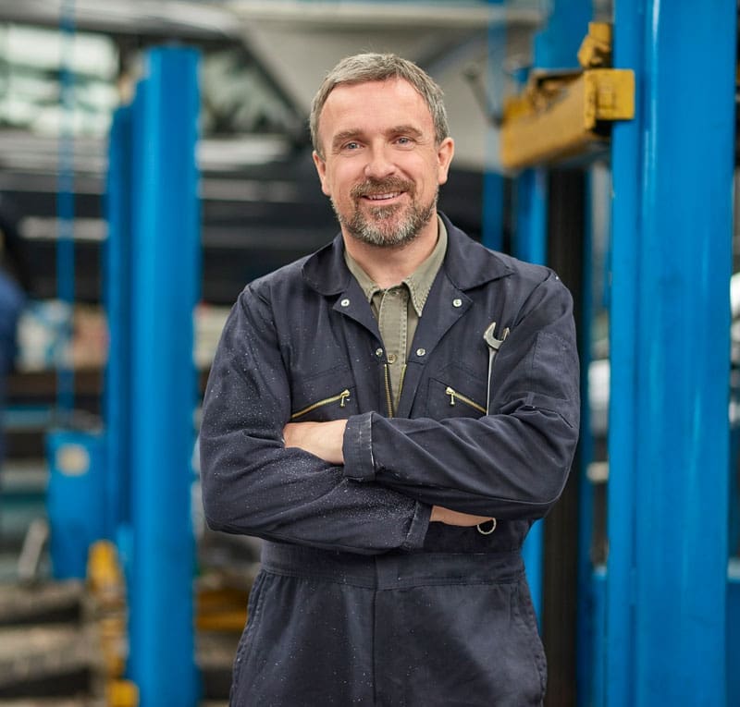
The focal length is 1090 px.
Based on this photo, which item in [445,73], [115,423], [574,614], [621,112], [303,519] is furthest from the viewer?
[445,73]

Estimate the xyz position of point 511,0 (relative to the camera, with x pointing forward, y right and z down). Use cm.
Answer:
(562, 72, -182)

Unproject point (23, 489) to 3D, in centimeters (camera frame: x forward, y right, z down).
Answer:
(707, -224, 88)

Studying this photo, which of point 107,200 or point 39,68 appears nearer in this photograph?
point 107,200

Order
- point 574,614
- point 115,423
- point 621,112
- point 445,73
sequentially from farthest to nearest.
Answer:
point 445,73 > point 115,423 > point 574,614 > point 621,112

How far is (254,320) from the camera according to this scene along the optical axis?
5.32ft

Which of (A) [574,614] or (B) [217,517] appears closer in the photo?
(B) [217,517]

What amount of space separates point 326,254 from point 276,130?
5.90 meters

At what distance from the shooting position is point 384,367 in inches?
62.1

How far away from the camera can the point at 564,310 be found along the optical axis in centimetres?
160

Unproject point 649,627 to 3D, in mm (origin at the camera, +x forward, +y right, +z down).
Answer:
(1796, 459, 450)

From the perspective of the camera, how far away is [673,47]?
5.83 feet

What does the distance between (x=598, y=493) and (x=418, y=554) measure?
13.0 feet

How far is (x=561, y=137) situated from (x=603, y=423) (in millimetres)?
3815

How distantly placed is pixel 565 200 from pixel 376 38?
13.2 ft

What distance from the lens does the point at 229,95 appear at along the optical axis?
713cm

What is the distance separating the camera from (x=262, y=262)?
7.97 meters

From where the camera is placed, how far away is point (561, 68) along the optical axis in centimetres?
246

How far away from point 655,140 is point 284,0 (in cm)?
509

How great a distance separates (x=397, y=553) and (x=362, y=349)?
0.29m

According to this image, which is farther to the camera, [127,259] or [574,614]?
[127,259]

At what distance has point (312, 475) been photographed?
151cm

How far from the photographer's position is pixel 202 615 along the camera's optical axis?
150 inches
